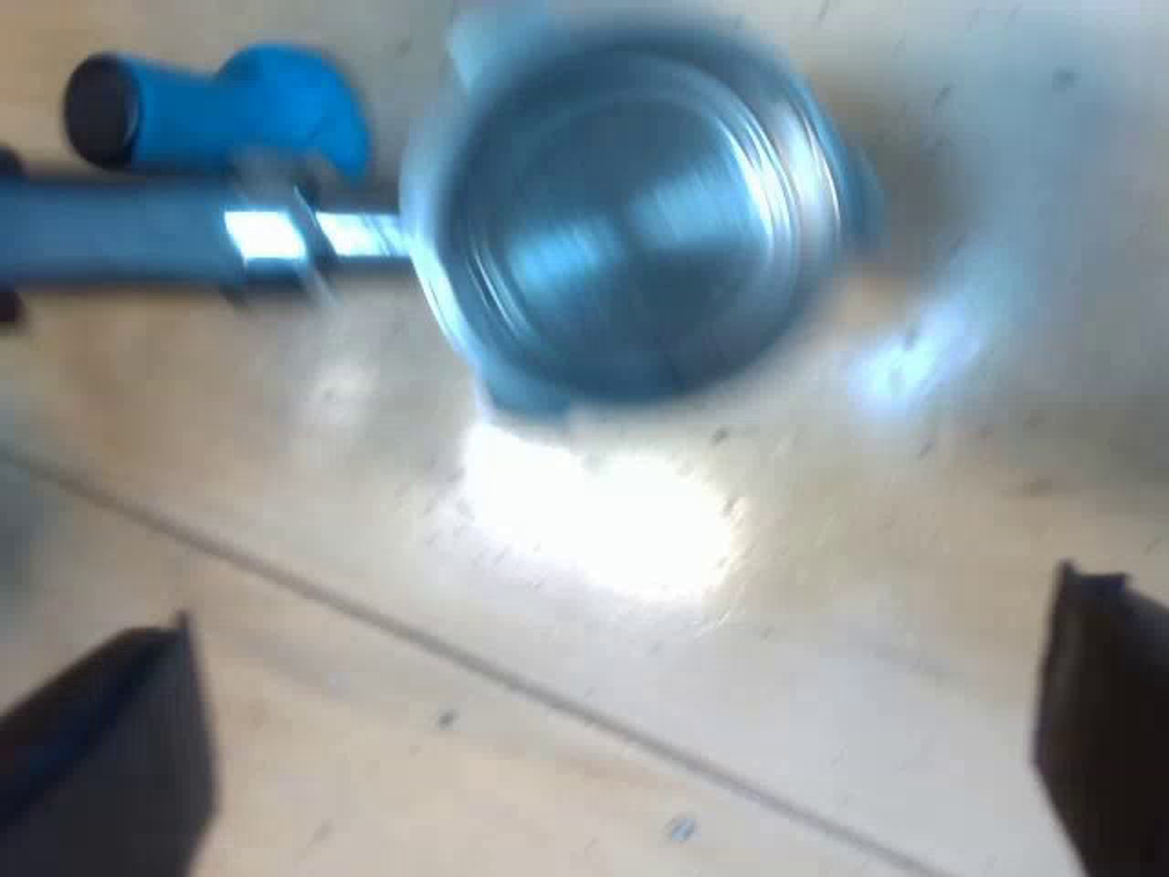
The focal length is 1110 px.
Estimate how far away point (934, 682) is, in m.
0.262
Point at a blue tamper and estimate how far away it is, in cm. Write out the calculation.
Pixel: (220, 106)
Opposite edges: (64, 101), (363, 114)
Span in the image = √((363 - 64)² + (114 - 101)²) = 299 px
Physical span ≈ 7.2 cm
Depth = focal length × physical span / span in the image = 1110 × 7.2 / 299 = 26.7 cm
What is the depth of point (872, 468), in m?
0.262
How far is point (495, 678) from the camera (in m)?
0.301
